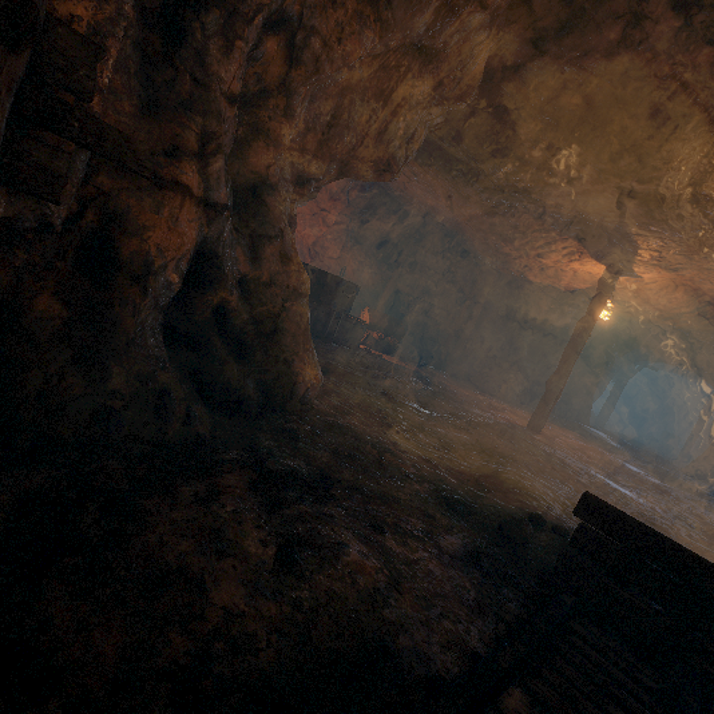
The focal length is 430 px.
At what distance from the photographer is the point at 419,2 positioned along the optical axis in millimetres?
4241

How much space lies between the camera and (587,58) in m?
4.80

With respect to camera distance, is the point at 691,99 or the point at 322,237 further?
the point at 322,237

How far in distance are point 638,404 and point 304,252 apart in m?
23.6

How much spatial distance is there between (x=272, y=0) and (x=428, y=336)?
565 inches

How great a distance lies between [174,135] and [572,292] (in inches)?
652

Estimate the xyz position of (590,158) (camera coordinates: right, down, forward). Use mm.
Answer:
(3420, -2902, 6320)

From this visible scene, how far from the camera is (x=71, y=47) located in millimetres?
1895

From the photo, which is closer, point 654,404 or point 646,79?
point 646,79

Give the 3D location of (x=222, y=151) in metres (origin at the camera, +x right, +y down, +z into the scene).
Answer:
(-1.16, -1.77, 3.71)

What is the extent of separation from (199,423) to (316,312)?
883cm

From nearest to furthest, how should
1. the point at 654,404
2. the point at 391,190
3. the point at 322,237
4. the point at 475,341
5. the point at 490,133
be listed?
the point at 490,133 < the point at 391,190 < the point at 322,237 < the point at 475,341 < the point at 654,404

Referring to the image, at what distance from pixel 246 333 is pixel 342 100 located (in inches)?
135

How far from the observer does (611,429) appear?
88.8 feet

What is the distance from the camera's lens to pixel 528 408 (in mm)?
16307

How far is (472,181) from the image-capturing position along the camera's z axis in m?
9.19

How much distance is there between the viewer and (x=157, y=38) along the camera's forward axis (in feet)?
10.7

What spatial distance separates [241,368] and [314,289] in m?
8.18

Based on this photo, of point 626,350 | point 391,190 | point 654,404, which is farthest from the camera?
point 654,404

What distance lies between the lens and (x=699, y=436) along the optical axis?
23327mm

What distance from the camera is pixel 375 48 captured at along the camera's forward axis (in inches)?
185

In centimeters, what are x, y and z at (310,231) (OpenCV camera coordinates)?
(-166, -449, 1548)

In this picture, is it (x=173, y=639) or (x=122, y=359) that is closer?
(x=173, y=639)
